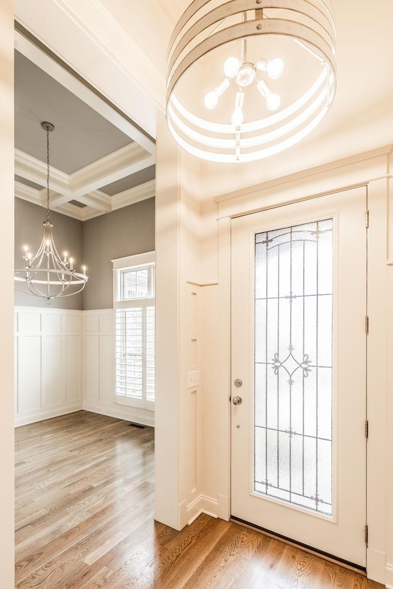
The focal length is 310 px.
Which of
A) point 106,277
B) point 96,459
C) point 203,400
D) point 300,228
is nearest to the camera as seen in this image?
point 300,228

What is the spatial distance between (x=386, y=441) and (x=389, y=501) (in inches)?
12.9

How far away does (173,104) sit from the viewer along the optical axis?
1.29 meters

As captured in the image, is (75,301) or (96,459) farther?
(75,301)

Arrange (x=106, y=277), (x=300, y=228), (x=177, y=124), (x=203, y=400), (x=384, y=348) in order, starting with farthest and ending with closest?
(x=106, y=277), (x=203, y=400), (x=300, y=228), (x=384, y=348), (x=177, y=124)

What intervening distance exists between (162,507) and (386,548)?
1460mm

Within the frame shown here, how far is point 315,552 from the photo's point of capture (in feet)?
6.44

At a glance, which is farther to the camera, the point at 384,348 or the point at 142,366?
the point at 142,366

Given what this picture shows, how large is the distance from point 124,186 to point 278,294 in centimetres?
361

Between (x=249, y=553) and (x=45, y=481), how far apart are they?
2063mm

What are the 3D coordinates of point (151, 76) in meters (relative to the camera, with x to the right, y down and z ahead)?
(-0.30, -1.47, 2.07)

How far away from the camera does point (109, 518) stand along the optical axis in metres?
2.39

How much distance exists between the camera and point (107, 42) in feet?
5.74

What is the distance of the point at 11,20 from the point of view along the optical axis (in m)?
1.26

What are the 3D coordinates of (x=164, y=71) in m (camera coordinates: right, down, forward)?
(-0.23, -1.59, 2.19)

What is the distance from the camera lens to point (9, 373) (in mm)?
1226

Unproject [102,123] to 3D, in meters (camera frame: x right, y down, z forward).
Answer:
(-1.03, -1.88, 3.37)

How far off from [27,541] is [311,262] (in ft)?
9.05

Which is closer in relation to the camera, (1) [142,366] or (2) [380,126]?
(2) [380,126]

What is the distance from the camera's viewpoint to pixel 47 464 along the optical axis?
11.0 feet

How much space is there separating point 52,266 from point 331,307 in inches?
182

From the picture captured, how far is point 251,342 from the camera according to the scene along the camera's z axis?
2.27 m

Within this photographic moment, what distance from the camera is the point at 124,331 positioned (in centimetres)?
496
